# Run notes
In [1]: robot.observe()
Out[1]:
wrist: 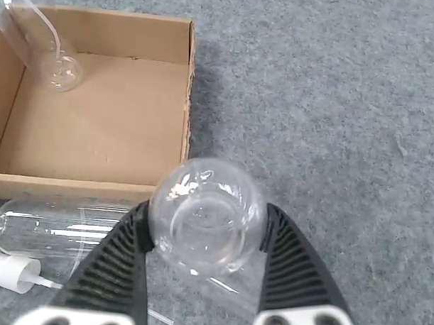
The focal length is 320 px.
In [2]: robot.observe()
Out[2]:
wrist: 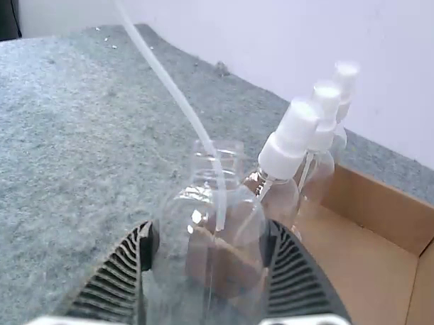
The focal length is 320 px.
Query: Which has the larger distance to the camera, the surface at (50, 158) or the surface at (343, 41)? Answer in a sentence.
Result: I'd go with the surface at (343, 41).
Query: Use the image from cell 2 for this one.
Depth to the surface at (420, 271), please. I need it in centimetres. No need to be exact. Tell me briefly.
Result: About 25cm from the camera.
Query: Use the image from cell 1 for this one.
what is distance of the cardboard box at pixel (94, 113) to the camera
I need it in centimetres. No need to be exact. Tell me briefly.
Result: Around 32cm.
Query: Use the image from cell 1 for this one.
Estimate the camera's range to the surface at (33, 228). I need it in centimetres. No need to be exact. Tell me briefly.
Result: Maybe 26cm.
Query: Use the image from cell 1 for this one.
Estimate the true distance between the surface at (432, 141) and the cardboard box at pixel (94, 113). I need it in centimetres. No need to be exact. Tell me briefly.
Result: Straight line: 36cm.
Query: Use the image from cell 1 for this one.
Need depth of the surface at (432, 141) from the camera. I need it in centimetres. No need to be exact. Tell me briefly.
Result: Close to 35cm.
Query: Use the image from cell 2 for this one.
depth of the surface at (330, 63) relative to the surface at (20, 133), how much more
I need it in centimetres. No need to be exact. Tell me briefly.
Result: 10cm behind.
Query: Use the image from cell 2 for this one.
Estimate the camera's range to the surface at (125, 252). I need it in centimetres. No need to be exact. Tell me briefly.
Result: Close to 11cm.
